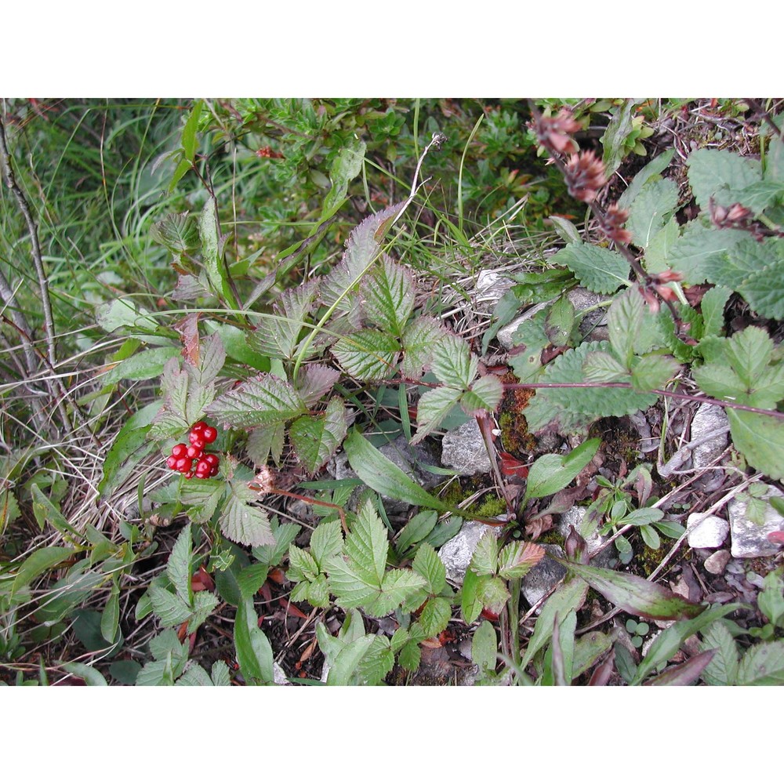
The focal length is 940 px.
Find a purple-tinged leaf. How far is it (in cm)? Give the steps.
Position in the image: (683, 672)
Endpoints: (643, 685), (715, 652)
Span in pixels = √((715 - 643)² + (685 - 652)²) = 79 px
Real span ≈ 4.2 cm
Depth = focal length · real span / span in pixels = 940 · 4.2 / 79 = 50.0 cm
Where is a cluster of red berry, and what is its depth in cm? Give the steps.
Position in the image: (195, 454)
Endpoints: (185, 477), (208, 425)
Span in pixels = √((208 - 185)² + (477 - 425)²) = 57 px
Real span ≈ 3.5 cm
Depth = focal length · real span / span in pixels = 940 · 3.5 / 57 = 57.7 cm
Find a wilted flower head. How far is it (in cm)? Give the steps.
Position in the image: (585, 176)
Endpoints: (585, 152), (585, 201)
Span in pixels = 201 - 152 = 49 px
Real span ≈ 2.4 cm
Depth = focal length · real span / span in pixels = 940 · 2.4 / 49 = 46.0 cm
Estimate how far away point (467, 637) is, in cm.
57.4
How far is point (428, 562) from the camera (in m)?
0.563
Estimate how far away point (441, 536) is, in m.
0.589
